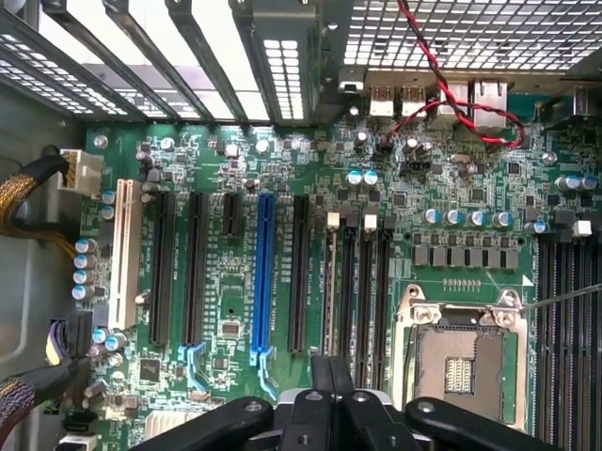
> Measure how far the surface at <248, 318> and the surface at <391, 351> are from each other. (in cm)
8.6 centimeters.
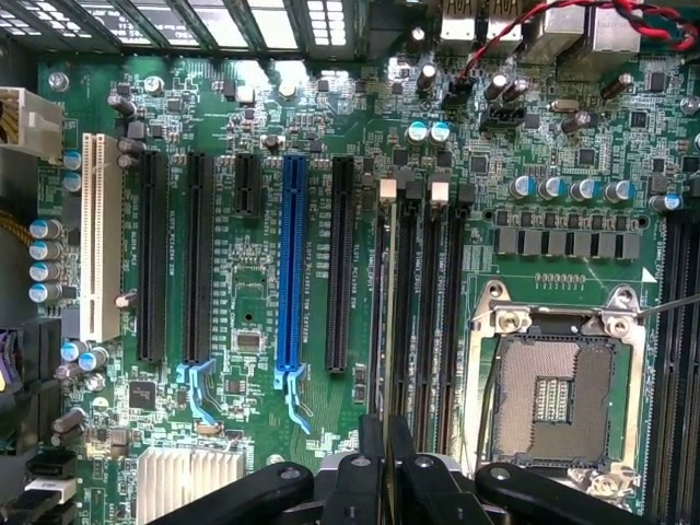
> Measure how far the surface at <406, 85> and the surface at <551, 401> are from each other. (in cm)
15.2 centimeters.
